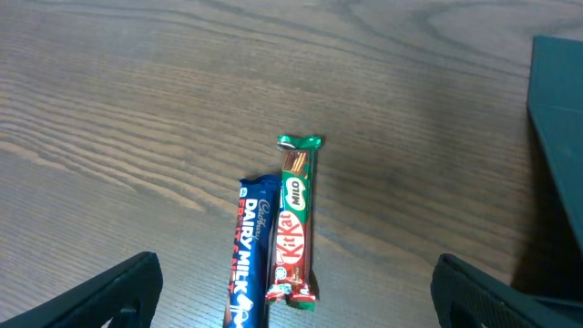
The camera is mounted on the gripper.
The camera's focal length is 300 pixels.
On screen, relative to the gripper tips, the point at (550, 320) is lower.
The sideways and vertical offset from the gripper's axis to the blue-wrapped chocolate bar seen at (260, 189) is 2.8 cm to the left and 5.7 cm down.
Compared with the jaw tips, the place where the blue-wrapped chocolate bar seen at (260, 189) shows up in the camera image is higher.
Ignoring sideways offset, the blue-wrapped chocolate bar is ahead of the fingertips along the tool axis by 14.4 cm.
